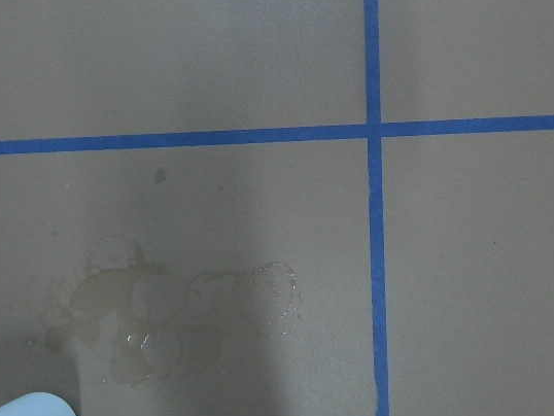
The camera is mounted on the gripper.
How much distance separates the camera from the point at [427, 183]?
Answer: 33.6 centimeters
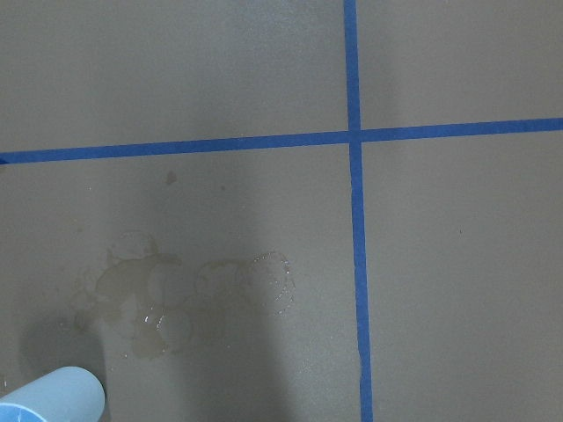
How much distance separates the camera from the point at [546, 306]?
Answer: 33.4 centimeters
